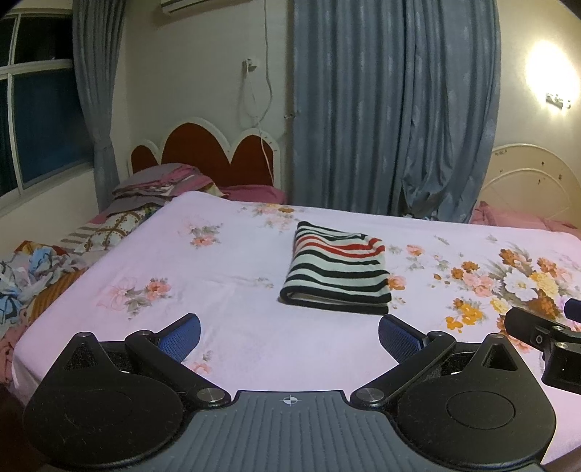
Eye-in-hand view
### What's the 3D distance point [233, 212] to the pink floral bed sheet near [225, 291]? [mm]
Roughly 394 mm.

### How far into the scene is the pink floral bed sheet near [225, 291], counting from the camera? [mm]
Maybe 557 mm.

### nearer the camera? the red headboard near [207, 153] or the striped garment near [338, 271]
The nearer one is the striped garment.

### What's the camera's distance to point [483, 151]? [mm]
Looks like 1435 mm.

